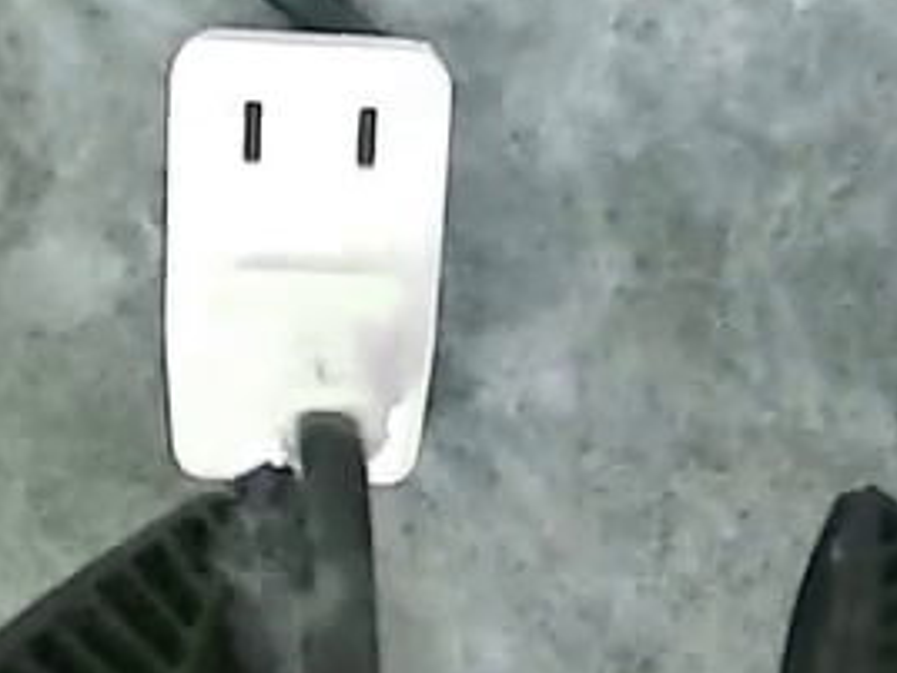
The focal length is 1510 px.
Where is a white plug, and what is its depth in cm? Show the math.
Position in the image: (309, 142)
Opposite edges: (165, 254), (440, 260)
Size in pixels = √((440 − 165)² + (260 − 254)²) = 275 px
Physical size ≈ 3.0 cm
Distance from the camera = focal length × physical size / size in pixels = 1510 × 3.0 / 275 = 16.5 cm
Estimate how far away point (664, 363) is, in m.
0.186
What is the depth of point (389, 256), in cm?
16.6
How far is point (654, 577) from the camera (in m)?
0.190
